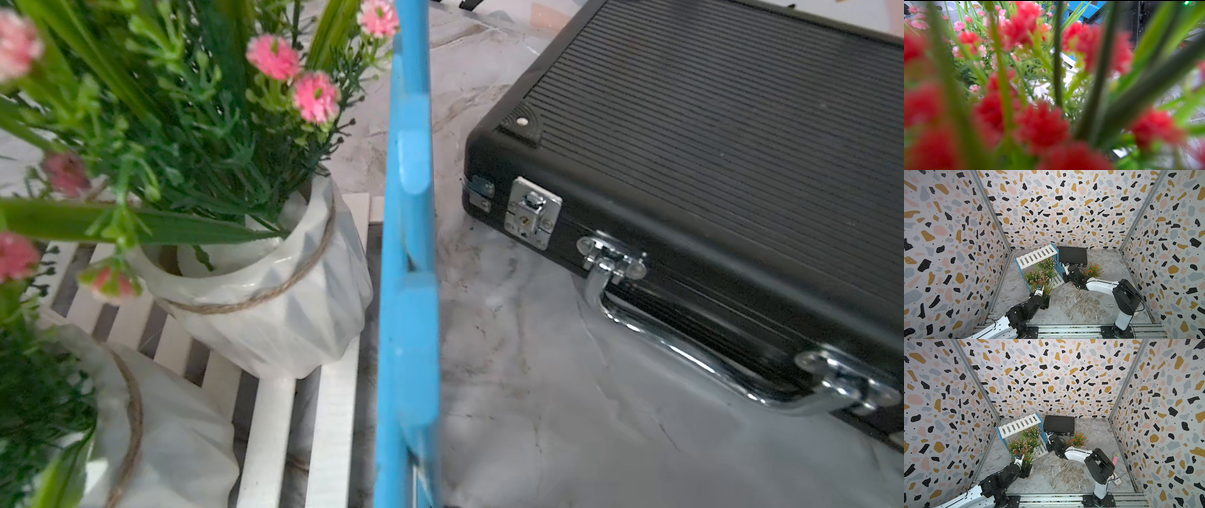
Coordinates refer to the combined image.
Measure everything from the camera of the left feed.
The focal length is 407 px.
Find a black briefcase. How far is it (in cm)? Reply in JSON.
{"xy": [755, 158], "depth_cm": 19.8}
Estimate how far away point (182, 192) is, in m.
0.098
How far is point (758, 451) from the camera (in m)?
0.195
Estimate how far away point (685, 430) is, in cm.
20.2
